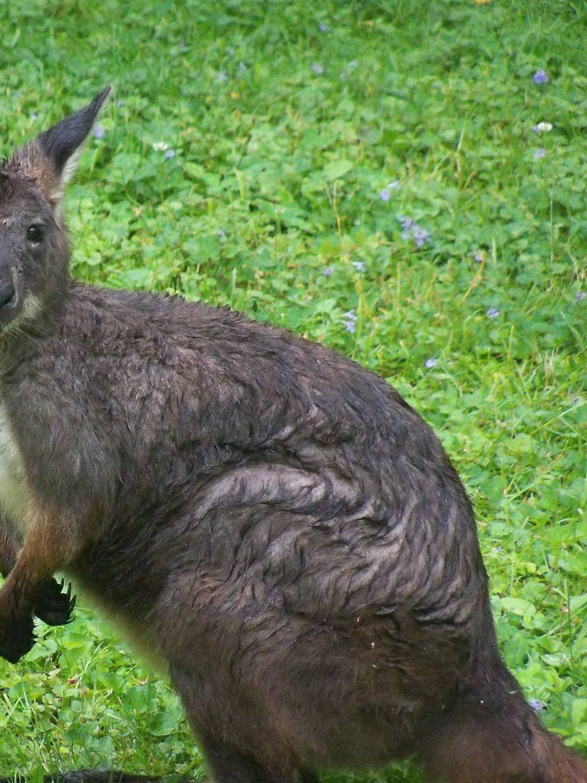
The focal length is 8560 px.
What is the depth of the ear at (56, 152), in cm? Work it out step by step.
Endpoints: (108, 85), (51, 201)
Physical span: about 9.2 cm
Span in pixels = sqrt((108 - 51)^2 + (201 - 85)^2) = 129 px
Distance = focal length * physical span / span in pixels = 8560 * 9.2 / 129 = 610.5 cm
